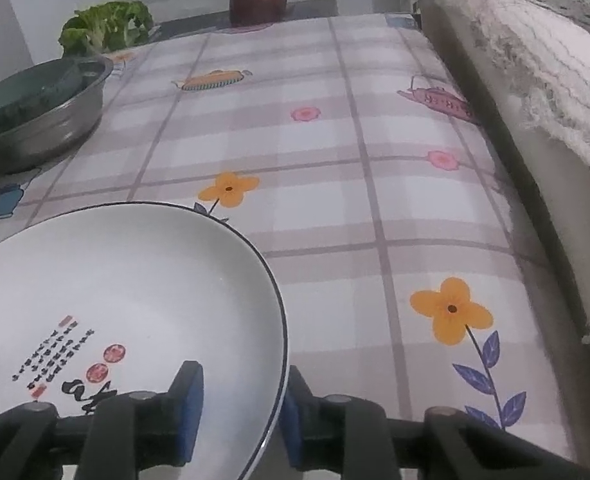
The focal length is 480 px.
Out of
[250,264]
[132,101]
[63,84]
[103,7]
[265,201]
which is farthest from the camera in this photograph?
[103,7]

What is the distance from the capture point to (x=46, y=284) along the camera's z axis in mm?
196

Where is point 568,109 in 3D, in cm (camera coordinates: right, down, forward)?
(15.6, -7.4, 23.2)

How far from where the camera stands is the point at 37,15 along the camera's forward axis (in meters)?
1.623

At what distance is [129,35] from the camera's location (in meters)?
0.713

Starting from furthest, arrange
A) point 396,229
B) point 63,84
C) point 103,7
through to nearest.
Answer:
point 103,7, point 63,84, point 396,229

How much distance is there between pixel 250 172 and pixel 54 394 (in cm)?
17.7

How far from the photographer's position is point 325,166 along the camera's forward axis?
28.5 centimetres

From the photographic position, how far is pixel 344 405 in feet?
0.316

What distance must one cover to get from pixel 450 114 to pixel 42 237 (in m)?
0.286

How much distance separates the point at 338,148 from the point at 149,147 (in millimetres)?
140

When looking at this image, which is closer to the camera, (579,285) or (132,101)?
(579,285)

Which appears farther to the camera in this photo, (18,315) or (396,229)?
(396,229)

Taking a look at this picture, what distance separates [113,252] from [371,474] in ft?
0.535

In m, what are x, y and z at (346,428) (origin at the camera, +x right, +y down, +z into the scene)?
(0.010, 0.035, 0.085)

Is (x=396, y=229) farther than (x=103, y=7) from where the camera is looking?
No

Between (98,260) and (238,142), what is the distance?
0.498 ft

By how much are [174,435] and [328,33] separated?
0.497 metres

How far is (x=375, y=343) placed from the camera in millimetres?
185

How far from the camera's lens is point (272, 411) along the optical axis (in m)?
0.126

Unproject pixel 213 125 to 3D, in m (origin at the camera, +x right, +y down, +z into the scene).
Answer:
(-0.059, -0.086, 0.348)

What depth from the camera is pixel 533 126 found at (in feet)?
0.826

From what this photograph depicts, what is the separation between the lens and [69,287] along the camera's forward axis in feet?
0.645
